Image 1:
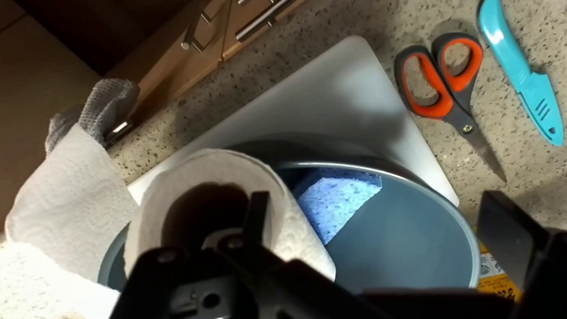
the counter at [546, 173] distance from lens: 16.4 inches
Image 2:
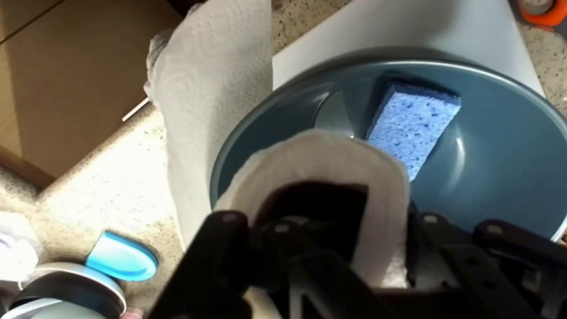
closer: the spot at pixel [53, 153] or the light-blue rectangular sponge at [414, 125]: The light-blue rectangular sponge at [414, 125]
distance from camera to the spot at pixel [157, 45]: 21.2 inches
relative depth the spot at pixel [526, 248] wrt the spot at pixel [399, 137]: -7.1 inches
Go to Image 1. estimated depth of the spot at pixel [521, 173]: 16.3 inches
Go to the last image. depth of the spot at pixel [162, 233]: 23.4 inches
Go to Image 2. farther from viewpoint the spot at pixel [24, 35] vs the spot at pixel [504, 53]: The spot at pixel [24, 35]
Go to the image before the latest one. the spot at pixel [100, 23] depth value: 43.5 inches
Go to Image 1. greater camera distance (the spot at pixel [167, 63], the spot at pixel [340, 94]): The spot at pixel [167, 63]
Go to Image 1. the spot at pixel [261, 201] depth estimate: 5.7 inches
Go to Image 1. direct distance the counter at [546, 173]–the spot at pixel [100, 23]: 44.2 inches
